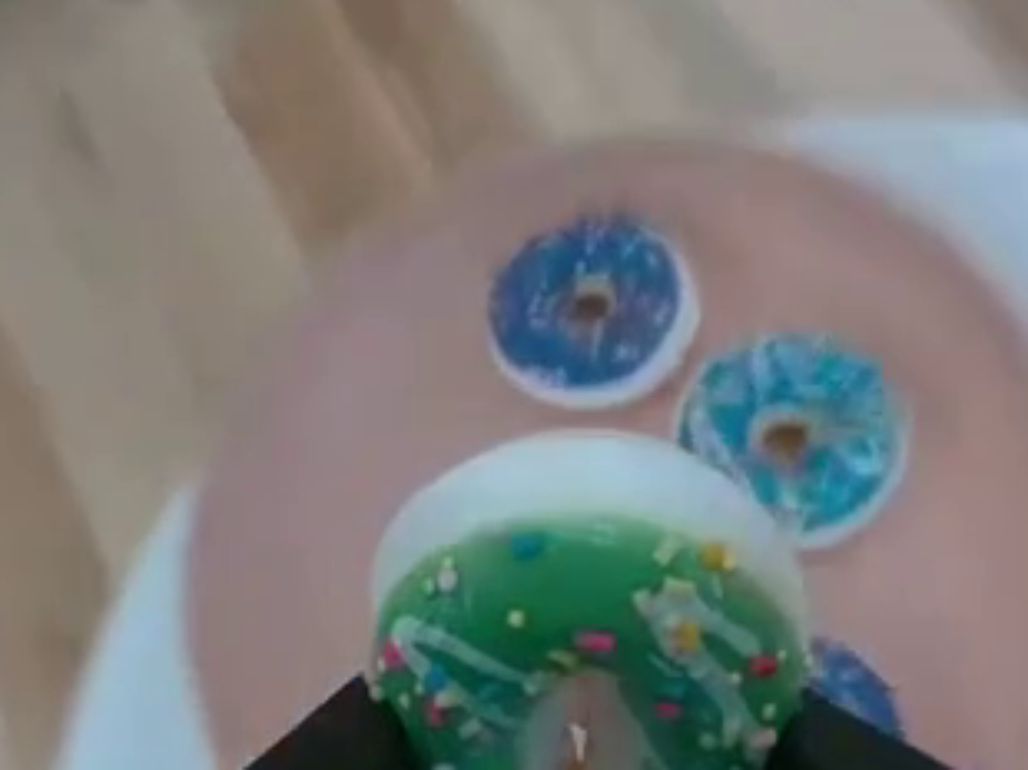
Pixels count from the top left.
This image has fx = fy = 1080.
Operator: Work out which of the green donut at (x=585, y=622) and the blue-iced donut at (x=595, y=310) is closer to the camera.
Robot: green donut
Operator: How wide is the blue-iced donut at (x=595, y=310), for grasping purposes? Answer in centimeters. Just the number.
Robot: 5
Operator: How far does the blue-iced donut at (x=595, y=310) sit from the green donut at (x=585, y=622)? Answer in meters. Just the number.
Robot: 0.18
